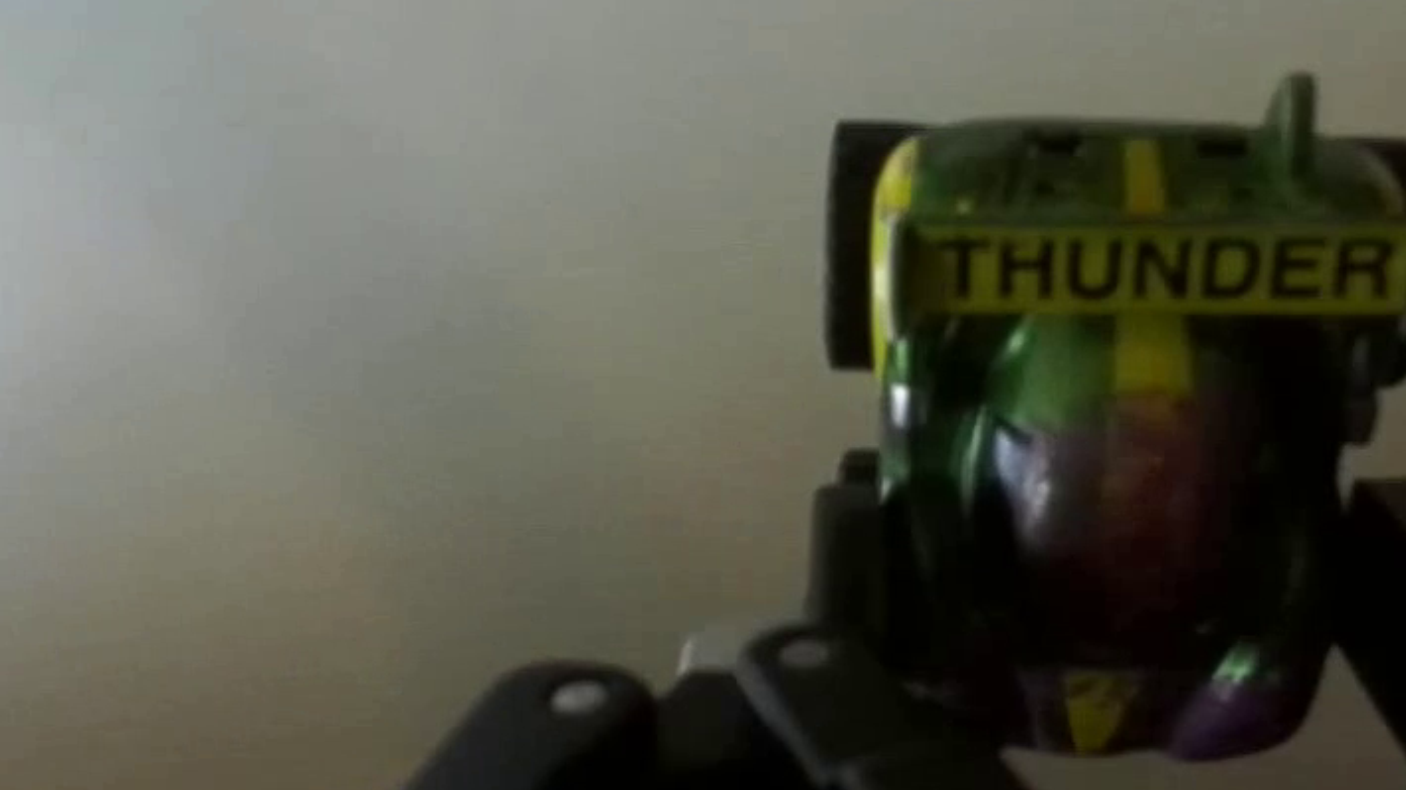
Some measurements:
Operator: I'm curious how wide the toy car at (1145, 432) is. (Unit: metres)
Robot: Around 0.049 metres across.
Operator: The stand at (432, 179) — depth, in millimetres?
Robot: I'd say 254 millimetres.
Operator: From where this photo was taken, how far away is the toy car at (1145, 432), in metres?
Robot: Close to 0.133 metres.
